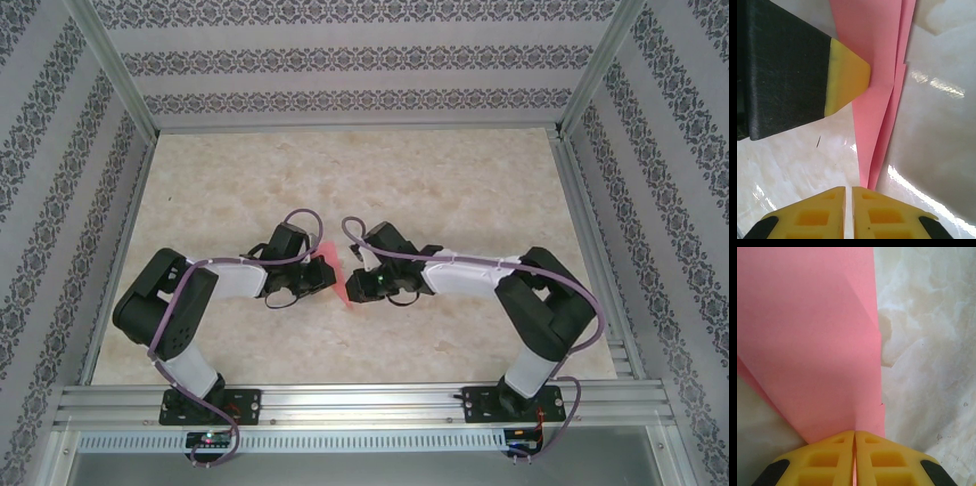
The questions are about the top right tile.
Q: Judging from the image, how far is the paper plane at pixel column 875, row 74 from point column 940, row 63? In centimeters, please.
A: Roughly 3.5 cm.
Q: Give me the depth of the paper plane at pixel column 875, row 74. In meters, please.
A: Roughly 0.117 m.
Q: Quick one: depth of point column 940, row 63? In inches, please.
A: Roughly 3.9 in.
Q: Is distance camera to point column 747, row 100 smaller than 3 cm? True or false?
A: False.
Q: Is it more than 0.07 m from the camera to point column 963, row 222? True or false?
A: True.
